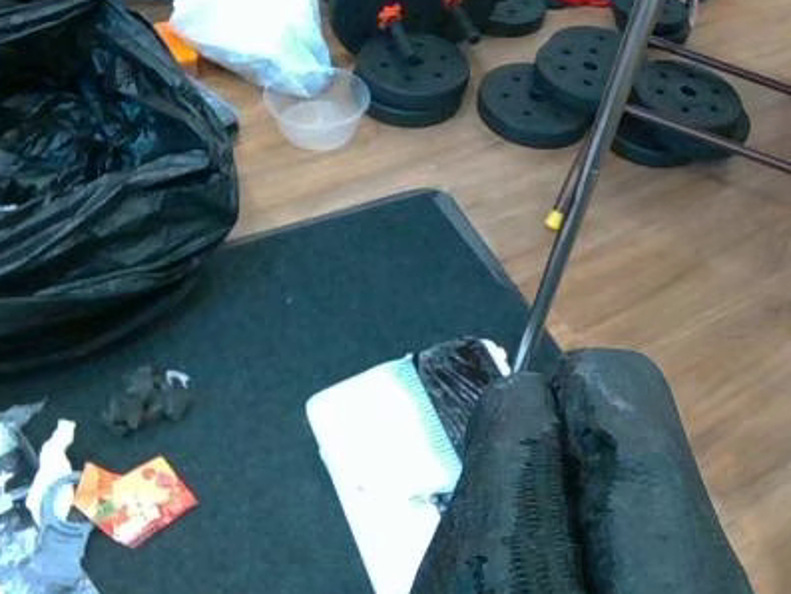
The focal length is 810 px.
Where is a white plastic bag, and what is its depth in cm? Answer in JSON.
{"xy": [246, 6], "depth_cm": 134.9}
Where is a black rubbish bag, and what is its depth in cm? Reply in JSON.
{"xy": [72, 82], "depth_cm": 108.5}
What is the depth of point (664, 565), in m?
0.06
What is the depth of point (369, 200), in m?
1.27
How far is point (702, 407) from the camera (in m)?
1.11
